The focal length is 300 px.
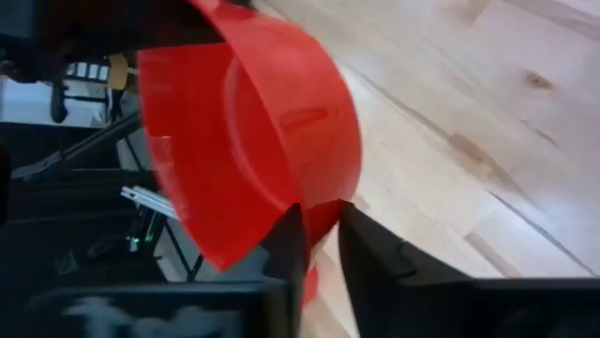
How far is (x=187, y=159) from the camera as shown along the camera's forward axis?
0.577 feet

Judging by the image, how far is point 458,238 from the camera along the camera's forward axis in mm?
265

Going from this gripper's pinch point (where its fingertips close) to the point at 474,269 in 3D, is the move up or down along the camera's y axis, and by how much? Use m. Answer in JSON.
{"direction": "down", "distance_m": 0.068}

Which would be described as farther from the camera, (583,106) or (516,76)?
(516,76)

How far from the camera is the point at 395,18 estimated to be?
0.295 m

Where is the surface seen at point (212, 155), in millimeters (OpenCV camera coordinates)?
(-51, -8, 179)

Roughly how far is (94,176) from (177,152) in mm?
428

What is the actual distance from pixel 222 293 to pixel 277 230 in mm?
47

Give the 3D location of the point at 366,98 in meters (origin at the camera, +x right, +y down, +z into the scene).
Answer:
(0.071, -0.074, 0.322)

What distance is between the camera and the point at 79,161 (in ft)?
1.505

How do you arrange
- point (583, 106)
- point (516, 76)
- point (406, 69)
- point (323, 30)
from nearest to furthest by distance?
point (583, 106) < point (516, 76) < point (406, 69) < point (323, 30)

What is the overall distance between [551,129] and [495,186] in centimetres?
5.6

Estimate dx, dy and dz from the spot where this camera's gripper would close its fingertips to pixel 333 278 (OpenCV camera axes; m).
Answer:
(0.030, 0.112, 0.253)

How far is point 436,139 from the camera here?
0.274 metres

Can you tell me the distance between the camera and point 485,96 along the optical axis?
0.809 feet

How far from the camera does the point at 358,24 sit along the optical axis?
0.323m

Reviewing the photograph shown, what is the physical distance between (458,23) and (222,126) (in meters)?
0.221

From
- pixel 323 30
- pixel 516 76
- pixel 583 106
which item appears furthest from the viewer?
pixel 323 30

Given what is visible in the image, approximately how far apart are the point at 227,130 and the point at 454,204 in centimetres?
20.6

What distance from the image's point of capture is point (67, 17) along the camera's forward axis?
8.8 cm

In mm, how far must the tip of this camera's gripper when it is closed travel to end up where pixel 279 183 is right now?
65

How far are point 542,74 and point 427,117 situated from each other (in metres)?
0.087

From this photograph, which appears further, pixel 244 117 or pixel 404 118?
pixel 404 118

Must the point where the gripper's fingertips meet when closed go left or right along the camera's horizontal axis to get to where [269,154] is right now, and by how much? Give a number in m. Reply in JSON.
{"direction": "left", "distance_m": 0.027}

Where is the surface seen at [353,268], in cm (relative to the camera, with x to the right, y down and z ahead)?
(1.6, 2.9, 8.8)

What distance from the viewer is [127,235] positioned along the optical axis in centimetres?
70.5
